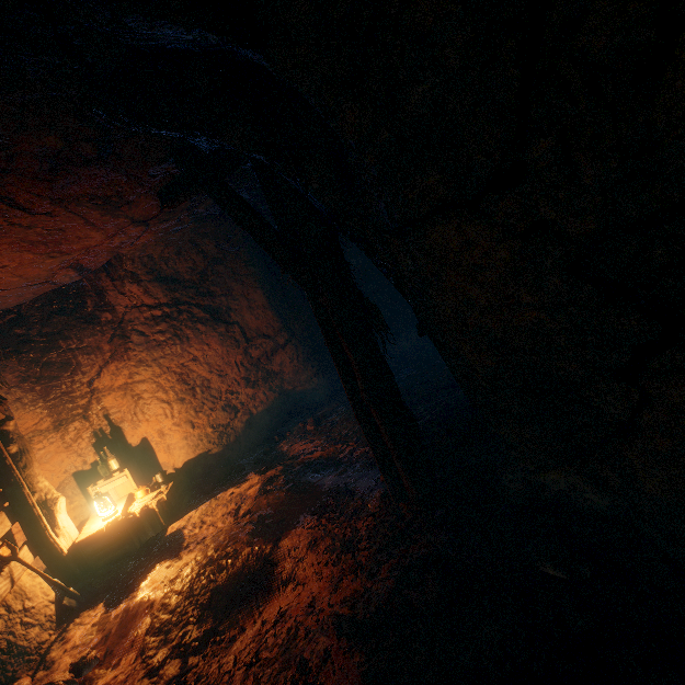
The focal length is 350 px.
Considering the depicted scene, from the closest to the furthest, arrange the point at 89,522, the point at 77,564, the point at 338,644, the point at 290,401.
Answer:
the point at 338,644 → the point at 77,564 → the point at 89,522 → the point at 290,401

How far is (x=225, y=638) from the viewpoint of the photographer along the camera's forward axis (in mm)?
3281

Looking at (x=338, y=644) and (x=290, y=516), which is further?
(x=290, y=516)

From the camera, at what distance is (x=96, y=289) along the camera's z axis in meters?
6.64

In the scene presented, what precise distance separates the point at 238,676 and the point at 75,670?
6.67 feet

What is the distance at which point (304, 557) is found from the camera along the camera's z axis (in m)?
3.82

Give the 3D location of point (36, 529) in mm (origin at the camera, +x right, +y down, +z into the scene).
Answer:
(-4169, 2549, 4771)

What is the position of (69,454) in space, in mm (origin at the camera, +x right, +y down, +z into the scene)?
(-5181, 2117, 6641)

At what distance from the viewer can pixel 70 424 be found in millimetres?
6664

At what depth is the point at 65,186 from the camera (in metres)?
3.47

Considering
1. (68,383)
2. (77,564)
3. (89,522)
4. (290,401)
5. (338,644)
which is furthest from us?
(290,401)

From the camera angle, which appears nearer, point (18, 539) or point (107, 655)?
point (107, 655)

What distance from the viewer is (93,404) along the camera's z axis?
6870 mm

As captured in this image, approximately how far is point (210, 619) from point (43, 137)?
4.64 metres

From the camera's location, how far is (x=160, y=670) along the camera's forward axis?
3.21 m

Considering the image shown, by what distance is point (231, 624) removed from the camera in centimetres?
340

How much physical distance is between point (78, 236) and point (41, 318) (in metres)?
2.98

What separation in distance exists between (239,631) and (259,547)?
0.91 m

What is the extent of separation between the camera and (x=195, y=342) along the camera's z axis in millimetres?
7428

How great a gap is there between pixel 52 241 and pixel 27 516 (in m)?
3.71

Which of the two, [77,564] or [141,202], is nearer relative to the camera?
[141,202]

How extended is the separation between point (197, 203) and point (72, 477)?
18.7 ft

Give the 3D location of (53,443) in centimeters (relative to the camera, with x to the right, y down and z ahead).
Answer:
(-539, 187, 651)
